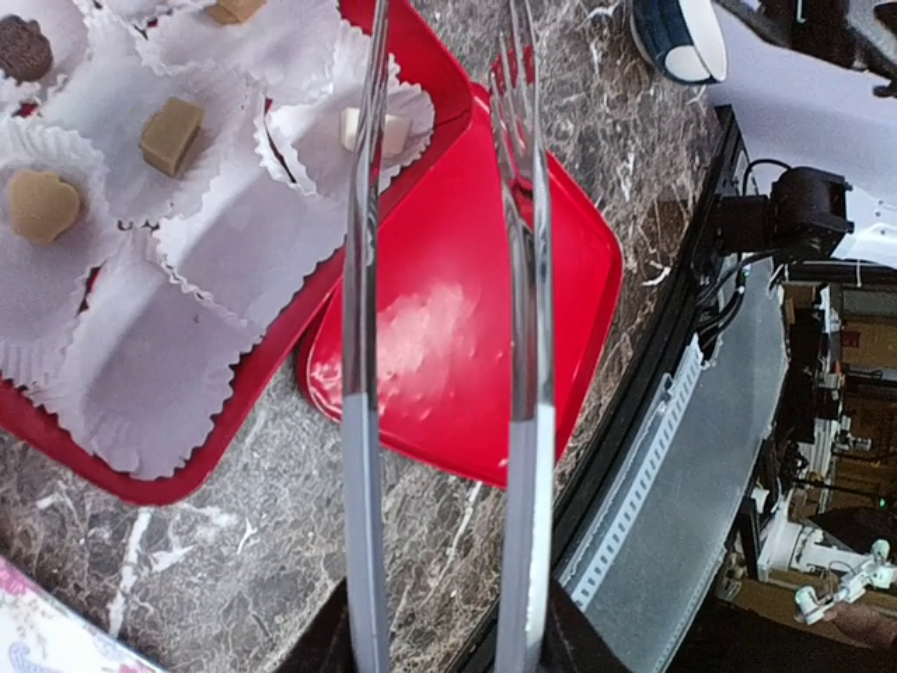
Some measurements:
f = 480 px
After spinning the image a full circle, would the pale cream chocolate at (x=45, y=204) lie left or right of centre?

left

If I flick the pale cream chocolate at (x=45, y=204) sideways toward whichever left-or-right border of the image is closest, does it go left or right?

left

